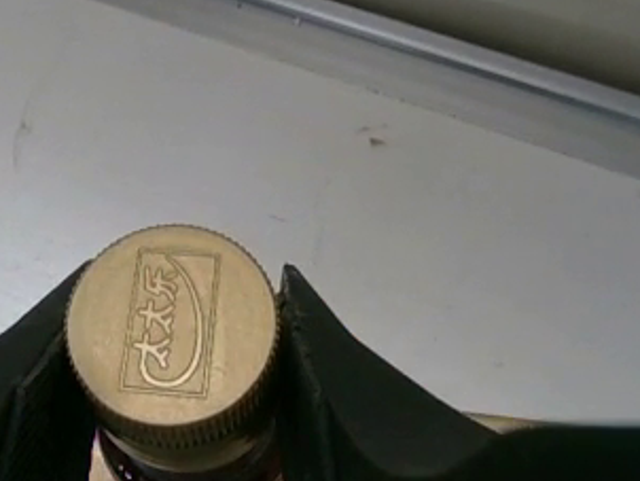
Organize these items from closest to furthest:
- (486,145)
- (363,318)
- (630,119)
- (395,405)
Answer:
(395,405), (363,318), (486,145), (630,119)

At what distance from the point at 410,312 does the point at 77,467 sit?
17.9 cm

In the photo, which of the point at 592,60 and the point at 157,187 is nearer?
the point at 157,187

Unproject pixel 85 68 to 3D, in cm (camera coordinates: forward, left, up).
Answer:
(31.9, 9.3, 6.8)

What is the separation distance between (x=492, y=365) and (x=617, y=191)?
83 millimetres

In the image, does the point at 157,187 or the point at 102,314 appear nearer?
the point at 102,314

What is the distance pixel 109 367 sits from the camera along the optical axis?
10.3cm

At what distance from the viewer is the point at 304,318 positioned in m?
0.117

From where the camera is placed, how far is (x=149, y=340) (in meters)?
0.105

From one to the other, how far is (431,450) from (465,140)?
25.1 cm

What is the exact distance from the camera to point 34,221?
290 mm

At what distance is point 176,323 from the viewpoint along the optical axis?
0.106 meters

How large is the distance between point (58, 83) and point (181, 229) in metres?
0.228

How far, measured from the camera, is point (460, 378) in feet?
0.908

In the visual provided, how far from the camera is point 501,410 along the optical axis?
27.3cm

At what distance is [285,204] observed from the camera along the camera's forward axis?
0.299m

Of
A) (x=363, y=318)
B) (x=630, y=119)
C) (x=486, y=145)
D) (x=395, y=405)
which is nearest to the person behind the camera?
(x=395, y=405)

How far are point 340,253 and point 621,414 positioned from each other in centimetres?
10.2

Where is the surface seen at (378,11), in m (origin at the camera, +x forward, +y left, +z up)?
(0.369, -0.025, 0.102)

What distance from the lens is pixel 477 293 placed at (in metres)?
0.290

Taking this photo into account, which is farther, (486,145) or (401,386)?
(486,145)

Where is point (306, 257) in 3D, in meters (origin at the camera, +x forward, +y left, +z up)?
(0.291, 0.005, -0.006)
